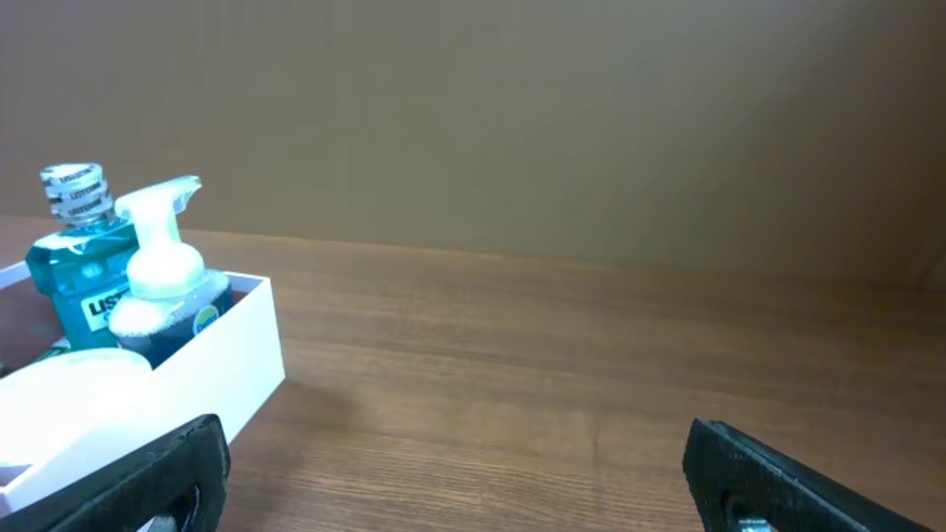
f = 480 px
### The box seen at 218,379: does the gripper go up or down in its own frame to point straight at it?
down

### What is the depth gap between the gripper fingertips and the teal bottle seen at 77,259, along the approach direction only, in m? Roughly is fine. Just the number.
0.19

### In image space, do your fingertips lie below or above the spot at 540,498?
above

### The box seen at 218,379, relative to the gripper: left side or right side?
left

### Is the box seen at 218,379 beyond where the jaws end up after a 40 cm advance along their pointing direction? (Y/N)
N

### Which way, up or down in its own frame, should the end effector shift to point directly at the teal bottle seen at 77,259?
down

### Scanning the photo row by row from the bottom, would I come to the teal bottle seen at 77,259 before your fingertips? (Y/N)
N

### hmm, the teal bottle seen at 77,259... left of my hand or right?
left

